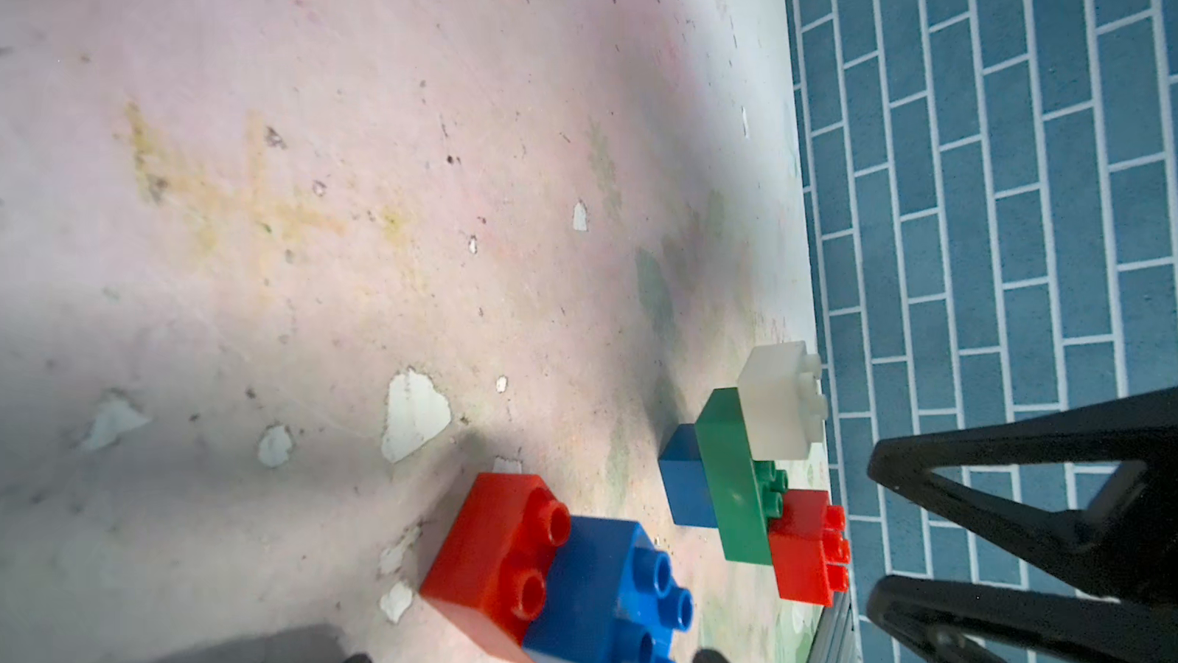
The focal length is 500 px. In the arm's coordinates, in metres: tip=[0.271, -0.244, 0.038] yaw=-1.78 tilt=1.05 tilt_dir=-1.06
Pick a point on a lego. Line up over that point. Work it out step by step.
Lego: at (618, 608)
Where the gripper would land: (482, 643)
Gap right in the image ≈ 0.015 m
Gap up in the image ≈ 0.006 m
Image right, in the arm's axes = (cos(yaw), sin(yaw)) = (cos(-1.78), sin(-1.78)) = (-0.208, -0.978)
Image up, in the arm's axes = (-sin(yaw), cos(yaw)) = (0.978, -0.208)
Move = gap right * image right + gap up * image up = 0.015 * (-0.208, -0.978) + 0.006 * (0.978, -0.208) = (0.003, -0.016) m
New position = tip + move = (0.271, -0.244) + (0.003, -0.016) = (0.274, -0.260) m
Distance to move = sqrt(0.003^2 + (-0.016)^2) = 0.016 m
Lined up to begin with (within 0.02 m)? 0.016 < 0.02, so yes
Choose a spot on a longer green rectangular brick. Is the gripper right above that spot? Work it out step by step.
Longer green rectangular brick: at (747, 485)
Where the gripper would land: (482, 643)
Gap right in the image ≈ 0.127 m
Gap up in the image ≈ 0.024 m
Image right, in the arm's axes = (cos(yaw), sin(yaw)) = (cos(-1.78), sin(-1.78)) = (-0.208, -0.978)
Image up, in the arm's axes = (-sin(yaw), cos(yaw)) = (0.978, -0.208)
Move = gap right * image right + gap up * image up = 0.127 * (-0.208, -0.978) + 0.024 * (0.978, -0.208) = (-0.003, -0.129) m
New position = tip + move = (0.271, -0.244) + (-0.003, -0.129) = (0.268, -0.373) m
Distance to move = sqrt((-0.003)^2 + (-0.129)^2) = 0.129 m
Lined up (within 0.02 m)? 0.129 >= 0.02, so no
